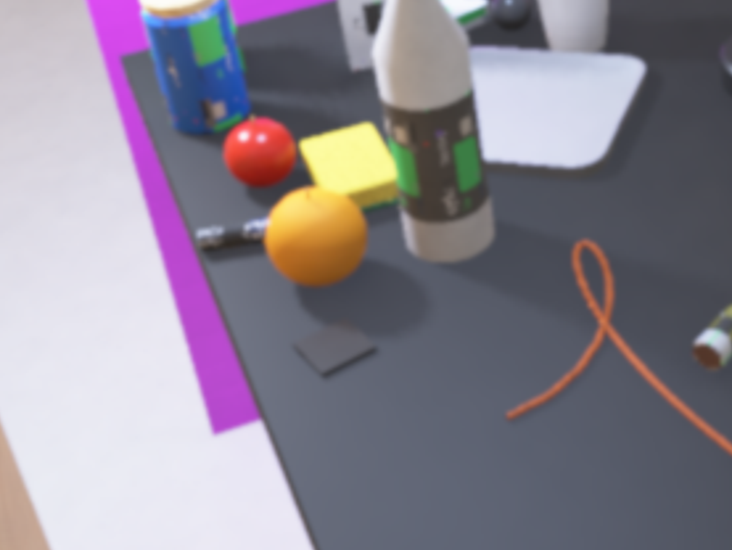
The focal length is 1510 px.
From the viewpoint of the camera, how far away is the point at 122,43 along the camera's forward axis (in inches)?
75.66

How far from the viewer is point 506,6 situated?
1.575m

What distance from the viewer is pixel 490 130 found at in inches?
56.60

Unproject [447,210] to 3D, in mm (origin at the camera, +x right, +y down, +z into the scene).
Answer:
(68, -54, 1250)

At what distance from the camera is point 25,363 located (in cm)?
251.8

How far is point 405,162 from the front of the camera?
1.235 meters

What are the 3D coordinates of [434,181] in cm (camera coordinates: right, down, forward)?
(5.7, -7.7, 123.3)

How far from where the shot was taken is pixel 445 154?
1.219 metres

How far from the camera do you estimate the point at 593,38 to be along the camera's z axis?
152.5 centimetres

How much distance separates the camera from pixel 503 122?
1.446 meters

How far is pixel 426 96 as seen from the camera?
118.7cm

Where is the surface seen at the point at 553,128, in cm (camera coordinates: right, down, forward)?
(17.8, -14.0, 142.4)
